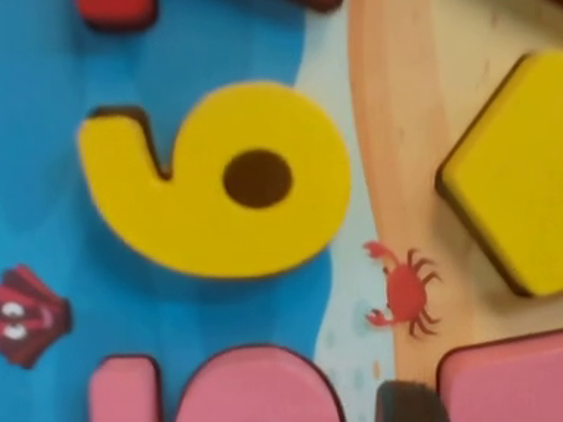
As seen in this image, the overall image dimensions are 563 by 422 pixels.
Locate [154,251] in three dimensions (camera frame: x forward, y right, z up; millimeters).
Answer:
(129, -18, -6)

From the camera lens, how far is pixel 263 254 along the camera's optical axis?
12.9 cm

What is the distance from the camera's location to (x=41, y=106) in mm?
136

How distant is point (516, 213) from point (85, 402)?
0.072m

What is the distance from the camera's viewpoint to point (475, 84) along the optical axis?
134mm

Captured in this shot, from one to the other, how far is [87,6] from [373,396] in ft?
0.237

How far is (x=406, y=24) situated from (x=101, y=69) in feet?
0.151

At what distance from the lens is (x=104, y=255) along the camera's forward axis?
0.137 meters

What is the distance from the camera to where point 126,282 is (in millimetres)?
138

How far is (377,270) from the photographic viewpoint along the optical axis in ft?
0.448

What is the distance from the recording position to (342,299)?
13.7 cm

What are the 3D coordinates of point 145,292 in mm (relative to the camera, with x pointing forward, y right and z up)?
(138, -21, -13)

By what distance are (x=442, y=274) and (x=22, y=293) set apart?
0.213ft

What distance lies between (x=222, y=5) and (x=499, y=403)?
7.2 cm

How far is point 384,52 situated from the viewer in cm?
13.4

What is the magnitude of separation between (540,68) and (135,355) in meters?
0.074

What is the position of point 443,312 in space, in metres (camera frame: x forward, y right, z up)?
(0.137, 0.025, -0.016)

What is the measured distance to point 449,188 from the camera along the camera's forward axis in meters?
0.131
